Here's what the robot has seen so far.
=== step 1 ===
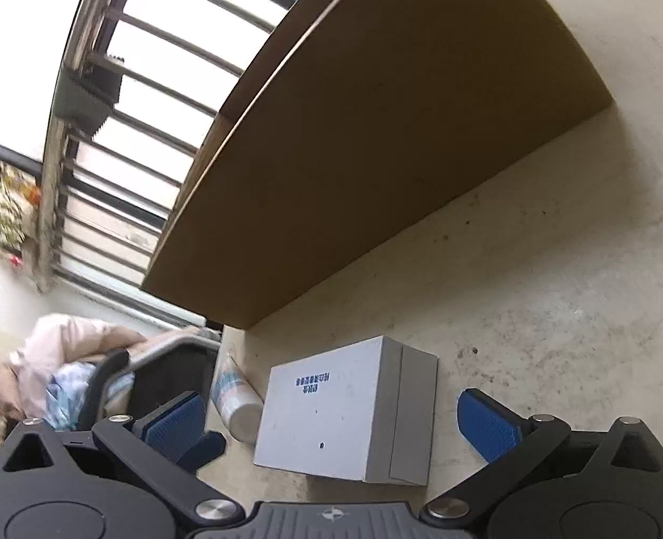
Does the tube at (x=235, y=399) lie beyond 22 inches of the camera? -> No.
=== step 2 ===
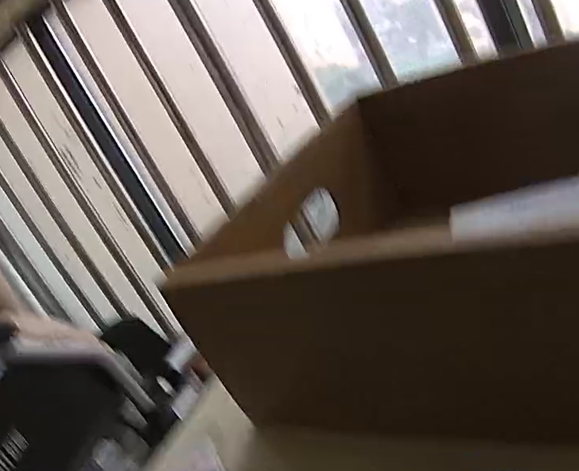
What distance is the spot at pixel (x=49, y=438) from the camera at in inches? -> About 20.8 inches.
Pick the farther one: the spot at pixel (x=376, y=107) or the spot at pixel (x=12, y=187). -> The spot at pixel (x=12, y=187).
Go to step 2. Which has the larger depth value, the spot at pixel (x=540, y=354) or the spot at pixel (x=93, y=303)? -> The spot at pixel (x=93, y=303).
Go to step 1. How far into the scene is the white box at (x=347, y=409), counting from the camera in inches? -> About 5.6 inches.
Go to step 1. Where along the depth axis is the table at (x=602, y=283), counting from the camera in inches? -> About 4.8 inches.
